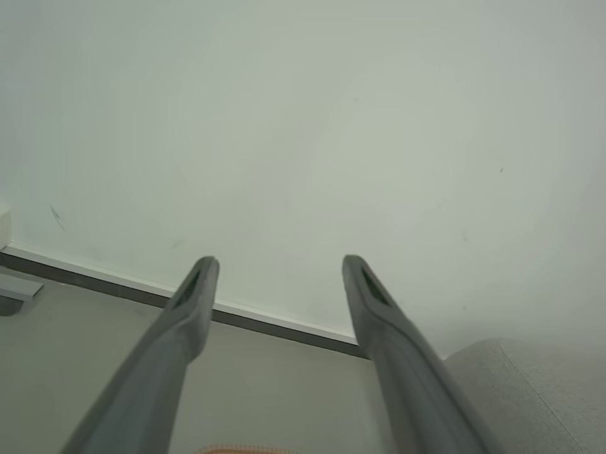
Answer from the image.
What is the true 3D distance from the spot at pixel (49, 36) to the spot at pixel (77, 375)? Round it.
58 cm

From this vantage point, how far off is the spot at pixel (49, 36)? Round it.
44 cm

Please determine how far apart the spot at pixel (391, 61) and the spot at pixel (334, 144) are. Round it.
17 cm

